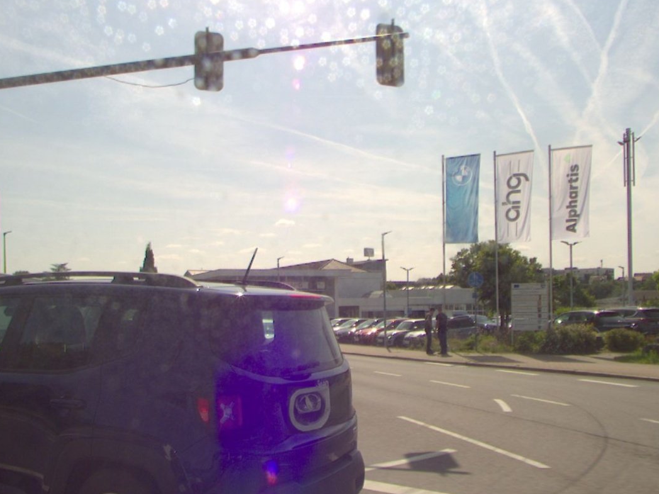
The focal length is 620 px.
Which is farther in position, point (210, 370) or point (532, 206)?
point (532, 206)

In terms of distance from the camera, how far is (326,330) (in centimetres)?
308

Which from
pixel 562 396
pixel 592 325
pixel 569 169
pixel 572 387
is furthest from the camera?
pixel 569 169

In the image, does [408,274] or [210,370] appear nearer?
[210,370]

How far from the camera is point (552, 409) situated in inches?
409

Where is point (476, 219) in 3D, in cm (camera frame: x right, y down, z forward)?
(602, -106, 2651)

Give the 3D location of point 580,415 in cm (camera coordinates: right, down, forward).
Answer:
(385, 252, 976)

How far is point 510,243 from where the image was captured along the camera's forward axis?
26205mm

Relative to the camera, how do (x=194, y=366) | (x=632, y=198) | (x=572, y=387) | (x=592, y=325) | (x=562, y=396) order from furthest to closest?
1. (x=632, y=198)
2. (x=592, y=325)
3. (x=572, y=387)
4. (x=562, y=396)
5. (x=194, y=366)

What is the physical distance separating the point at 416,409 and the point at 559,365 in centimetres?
1077

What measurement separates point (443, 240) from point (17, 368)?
24181mm

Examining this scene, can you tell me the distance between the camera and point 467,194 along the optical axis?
26685 mm

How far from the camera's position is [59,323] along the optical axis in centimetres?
329

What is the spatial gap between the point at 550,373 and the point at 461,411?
8.94 m

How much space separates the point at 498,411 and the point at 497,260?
56.8 ft

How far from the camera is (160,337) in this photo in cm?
304

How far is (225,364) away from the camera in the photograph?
2.87 m

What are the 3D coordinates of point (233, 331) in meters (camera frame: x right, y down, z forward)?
(-0.46, 0.38, 2.86)

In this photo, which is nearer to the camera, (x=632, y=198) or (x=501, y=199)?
(x=501, y=199)

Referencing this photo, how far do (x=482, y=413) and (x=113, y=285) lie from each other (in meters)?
7.61

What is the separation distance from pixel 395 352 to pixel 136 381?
24.8 meters

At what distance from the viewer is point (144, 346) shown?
3005mm

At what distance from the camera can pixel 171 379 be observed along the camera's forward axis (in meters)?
2.88
